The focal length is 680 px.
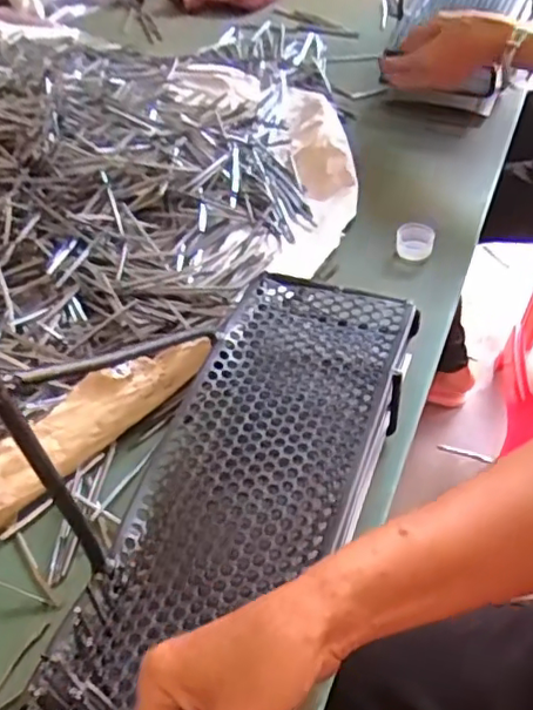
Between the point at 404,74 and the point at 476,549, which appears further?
the point at 404,74

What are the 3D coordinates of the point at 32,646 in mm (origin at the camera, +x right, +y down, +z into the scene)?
(-166, 212, 476)

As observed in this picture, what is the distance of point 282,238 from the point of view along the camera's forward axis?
79.1 cm

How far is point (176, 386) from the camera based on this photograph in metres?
0.62

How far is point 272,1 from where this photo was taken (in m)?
1.28

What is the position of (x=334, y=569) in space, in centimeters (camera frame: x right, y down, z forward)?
(3.3, 10.2, 30.4)

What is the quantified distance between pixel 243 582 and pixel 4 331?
0.40 m

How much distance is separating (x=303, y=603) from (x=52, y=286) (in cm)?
52.4

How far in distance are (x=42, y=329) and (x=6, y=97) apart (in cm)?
33.6

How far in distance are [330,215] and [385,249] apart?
0.08m

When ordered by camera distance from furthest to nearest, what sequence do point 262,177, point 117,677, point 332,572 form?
point 262,177, point 117,677, point 332,572

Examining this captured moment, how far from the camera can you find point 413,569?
30.9 centimetres

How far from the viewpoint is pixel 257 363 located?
558mm

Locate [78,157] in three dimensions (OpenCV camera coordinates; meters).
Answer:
(-0.206, -0.210, 0.853)

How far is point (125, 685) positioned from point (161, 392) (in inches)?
11.33

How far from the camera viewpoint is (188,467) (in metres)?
0.47

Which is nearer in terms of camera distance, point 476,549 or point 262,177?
point 476,549

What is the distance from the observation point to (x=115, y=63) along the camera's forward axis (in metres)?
1.11

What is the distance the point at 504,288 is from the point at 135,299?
4.092 ft

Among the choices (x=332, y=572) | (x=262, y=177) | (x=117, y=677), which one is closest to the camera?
(x=332, y=572)

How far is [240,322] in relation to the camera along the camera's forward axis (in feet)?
1.92

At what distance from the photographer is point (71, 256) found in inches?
29.49
